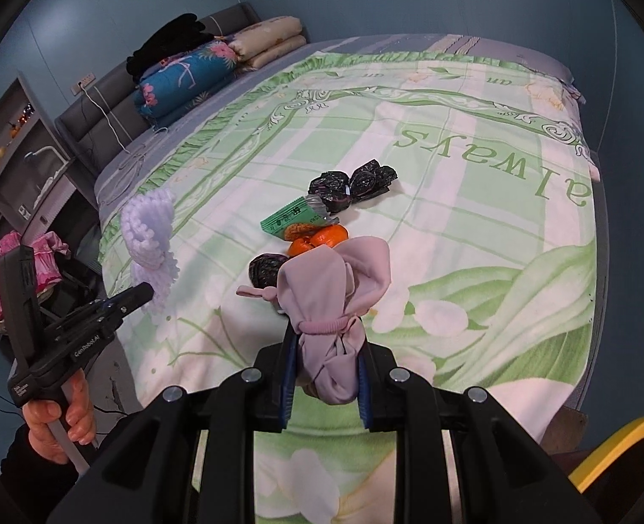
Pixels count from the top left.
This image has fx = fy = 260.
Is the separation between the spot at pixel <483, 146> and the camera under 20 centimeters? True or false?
false
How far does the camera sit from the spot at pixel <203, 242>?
approximately 39.8 centimeters
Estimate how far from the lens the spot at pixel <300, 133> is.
approximately 50.9 centimeters
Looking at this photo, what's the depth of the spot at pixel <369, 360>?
approximately 9.1 centimeters
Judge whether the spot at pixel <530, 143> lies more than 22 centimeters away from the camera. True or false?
true
